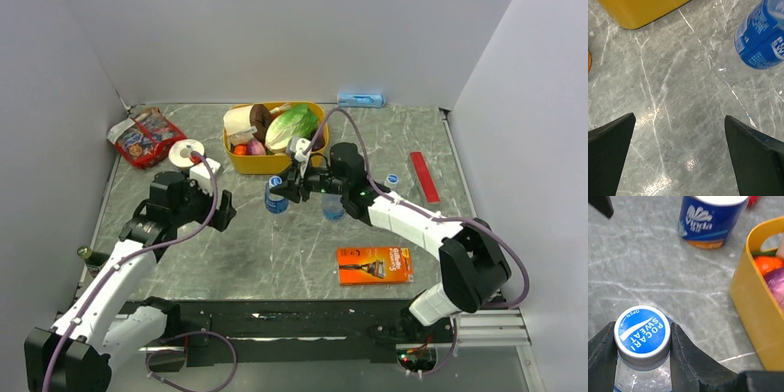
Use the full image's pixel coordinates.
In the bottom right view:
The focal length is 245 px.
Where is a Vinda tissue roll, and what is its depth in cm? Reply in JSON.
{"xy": [712, 204], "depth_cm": 37.0}
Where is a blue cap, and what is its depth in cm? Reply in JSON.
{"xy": [642, 331], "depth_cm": 12.5}
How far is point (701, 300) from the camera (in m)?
0.401
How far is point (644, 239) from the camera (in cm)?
46.2
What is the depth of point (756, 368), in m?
0.351
